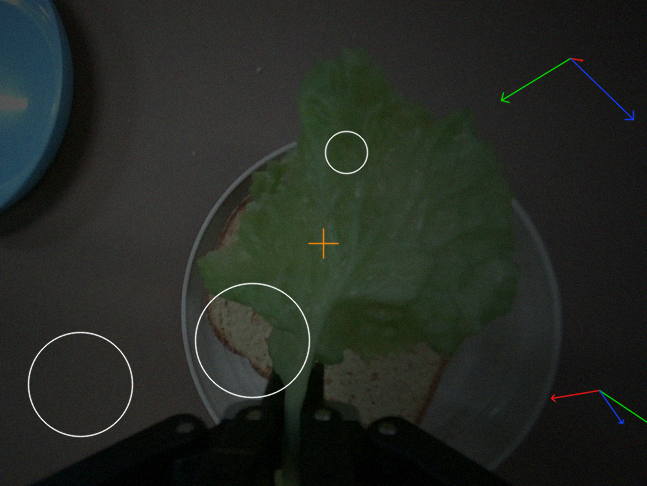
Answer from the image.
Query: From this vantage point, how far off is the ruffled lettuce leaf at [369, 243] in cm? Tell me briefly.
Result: Close to 13.4 cm.
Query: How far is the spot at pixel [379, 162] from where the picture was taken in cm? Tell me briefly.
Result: 13.5 cm, roughly.
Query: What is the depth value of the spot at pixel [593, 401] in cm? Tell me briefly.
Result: 20.6 cm or so.
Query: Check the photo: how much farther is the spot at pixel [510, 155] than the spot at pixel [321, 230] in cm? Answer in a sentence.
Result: The spot at pixel [510, 155] is farther by 8.0 cm.
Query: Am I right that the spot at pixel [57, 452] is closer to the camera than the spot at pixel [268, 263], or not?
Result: no
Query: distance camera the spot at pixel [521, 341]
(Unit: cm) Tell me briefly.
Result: Estimated at 20.1 cm.
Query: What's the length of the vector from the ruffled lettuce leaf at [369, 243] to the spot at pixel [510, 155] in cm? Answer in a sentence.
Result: It's about 12.9 cm.
